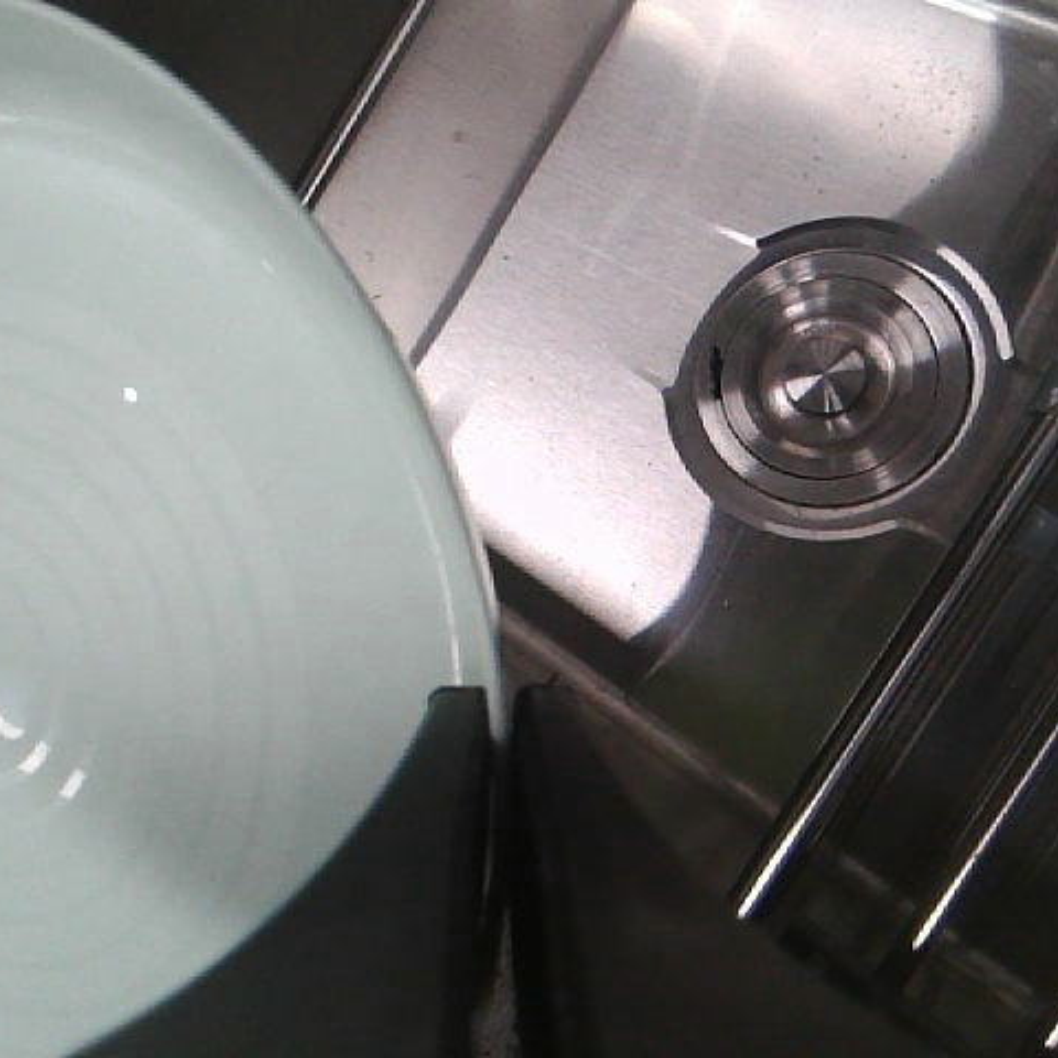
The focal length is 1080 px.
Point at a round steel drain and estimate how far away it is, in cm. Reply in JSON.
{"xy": [832, 364], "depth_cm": 45.2}
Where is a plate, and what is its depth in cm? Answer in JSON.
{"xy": [146, 585], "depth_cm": 14.5}
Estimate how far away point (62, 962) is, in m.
0.148
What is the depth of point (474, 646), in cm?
11.8
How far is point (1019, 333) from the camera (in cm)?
42.9
